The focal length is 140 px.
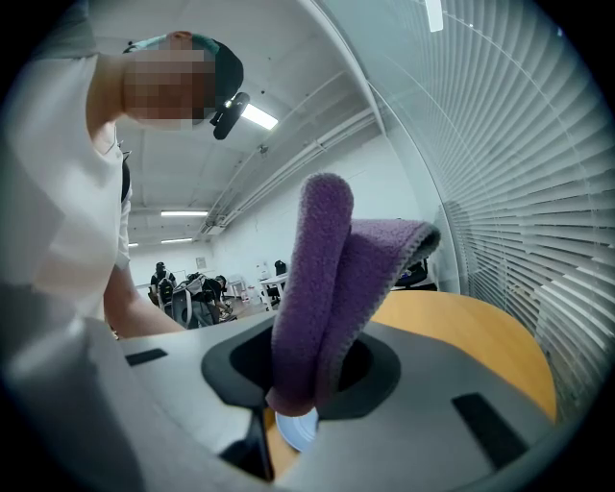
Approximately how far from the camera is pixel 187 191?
11.533ft

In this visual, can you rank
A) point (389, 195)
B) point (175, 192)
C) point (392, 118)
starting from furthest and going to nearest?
point (175, 192) > point (389, 195) > point (392, 118)

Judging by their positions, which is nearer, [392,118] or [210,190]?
[392,118]

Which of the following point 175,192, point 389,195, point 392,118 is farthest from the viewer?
point 175,192

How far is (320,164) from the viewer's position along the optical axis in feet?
9.25

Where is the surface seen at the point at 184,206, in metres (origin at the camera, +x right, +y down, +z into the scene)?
(-4.157, -1.218, 4.019)

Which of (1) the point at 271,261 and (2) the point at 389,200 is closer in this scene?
(2) the point at 389,200

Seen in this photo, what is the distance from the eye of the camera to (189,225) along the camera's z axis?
512.6 cm

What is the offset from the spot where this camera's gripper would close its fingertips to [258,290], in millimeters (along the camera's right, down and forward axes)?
(-1447, 1436, 4054)

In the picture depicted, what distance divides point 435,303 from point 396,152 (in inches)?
84.50

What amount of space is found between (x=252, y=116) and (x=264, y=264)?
11.494ft

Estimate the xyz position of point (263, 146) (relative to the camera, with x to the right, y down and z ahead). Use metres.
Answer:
(-0.701, -1.589, 2.114)

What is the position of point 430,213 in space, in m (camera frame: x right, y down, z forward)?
(1.230, -0.275, 1.152)

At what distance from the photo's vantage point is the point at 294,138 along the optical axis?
2.85 m

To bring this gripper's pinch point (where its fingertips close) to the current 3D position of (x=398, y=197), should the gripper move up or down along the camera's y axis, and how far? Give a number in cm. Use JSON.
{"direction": "up", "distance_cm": 73.2}

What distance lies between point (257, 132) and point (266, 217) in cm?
216.2

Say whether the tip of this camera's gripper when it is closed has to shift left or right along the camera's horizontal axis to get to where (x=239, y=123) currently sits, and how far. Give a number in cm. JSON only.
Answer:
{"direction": "left", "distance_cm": 129.4}

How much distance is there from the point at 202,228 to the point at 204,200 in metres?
1.24

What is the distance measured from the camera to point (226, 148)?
275.2 cm

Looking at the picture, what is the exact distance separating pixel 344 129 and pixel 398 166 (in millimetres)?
1046

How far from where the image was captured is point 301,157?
2447mm

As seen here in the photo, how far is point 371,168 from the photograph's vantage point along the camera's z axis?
7.170 feet

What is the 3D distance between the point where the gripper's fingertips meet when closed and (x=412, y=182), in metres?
2.08

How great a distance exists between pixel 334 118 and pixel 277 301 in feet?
13.54

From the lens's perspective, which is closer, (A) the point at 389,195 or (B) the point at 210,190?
(A) the point at 389,195

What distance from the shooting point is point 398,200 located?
1.96 m

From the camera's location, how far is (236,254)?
5095 mm
